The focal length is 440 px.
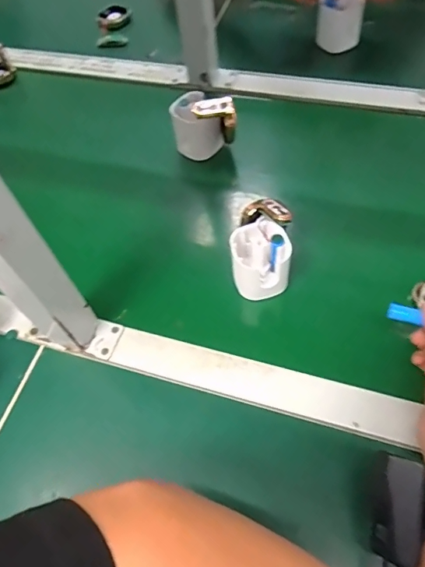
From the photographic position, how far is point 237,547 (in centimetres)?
23.5

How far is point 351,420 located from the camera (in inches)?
15.45

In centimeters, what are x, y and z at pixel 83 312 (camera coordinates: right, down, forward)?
(-12.9, 2.9, 43.9)

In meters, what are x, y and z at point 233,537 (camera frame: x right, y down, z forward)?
(0.012, 0.138, 0.238)

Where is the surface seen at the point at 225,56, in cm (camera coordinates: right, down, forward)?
(2.3, -39.8, 76.8)

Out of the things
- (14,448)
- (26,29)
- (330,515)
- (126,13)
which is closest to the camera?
(330,515)

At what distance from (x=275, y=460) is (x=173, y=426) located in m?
0.108

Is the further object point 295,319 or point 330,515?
point 295,319

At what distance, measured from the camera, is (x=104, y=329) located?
1.513ft

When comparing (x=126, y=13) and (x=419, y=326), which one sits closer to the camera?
(x=419, y=326)

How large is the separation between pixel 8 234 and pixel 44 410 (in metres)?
0.210

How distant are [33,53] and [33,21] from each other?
44.9cm

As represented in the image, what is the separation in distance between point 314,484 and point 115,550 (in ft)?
0.745

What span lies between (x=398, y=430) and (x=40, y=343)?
14.08 inches

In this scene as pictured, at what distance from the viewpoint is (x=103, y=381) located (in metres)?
0.460

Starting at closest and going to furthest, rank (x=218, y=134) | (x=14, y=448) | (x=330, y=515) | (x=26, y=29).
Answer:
(x=330, y=515) → (x=14, y=448) → (x=218, y=134) → (x=26, y=29)

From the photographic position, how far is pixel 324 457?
400 mm

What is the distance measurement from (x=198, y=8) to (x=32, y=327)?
46.0cm

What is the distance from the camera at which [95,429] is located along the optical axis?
1.467 ft

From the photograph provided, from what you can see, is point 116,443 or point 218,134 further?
point 218,134

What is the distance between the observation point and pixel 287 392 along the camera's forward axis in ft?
1.361

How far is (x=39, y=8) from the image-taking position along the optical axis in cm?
108.8

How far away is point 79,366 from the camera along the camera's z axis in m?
0.456
